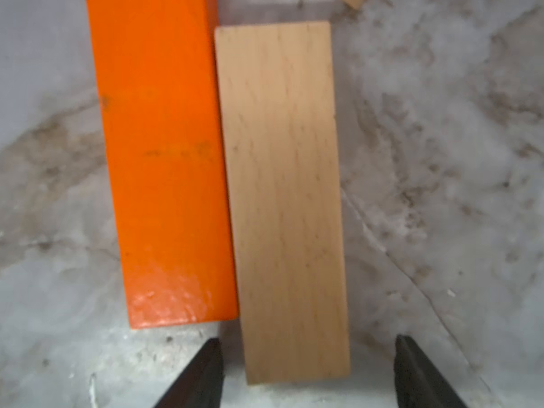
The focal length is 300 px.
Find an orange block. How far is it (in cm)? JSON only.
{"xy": [152, 6], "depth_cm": 7.5}
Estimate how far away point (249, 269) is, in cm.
8.2
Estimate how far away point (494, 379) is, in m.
0.103
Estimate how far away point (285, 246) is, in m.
0.082
